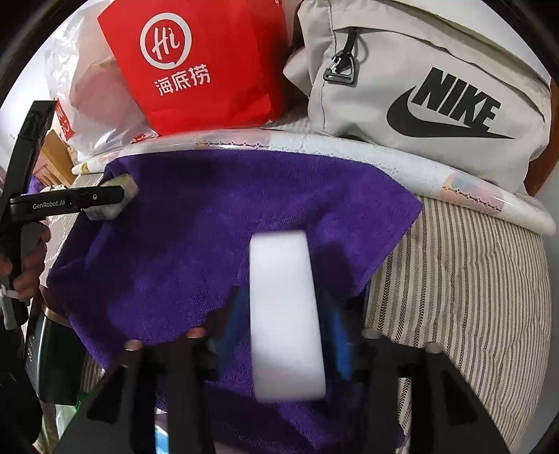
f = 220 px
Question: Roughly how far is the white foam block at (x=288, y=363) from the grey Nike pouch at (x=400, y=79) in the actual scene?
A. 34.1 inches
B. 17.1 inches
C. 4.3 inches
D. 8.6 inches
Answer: D.

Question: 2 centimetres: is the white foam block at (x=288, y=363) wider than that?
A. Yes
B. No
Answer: A.

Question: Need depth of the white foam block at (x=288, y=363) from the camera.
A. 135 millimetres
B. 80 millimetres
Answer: B.

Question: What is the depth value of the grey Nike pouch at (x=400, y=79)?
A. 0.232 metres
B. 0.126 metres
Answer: B.

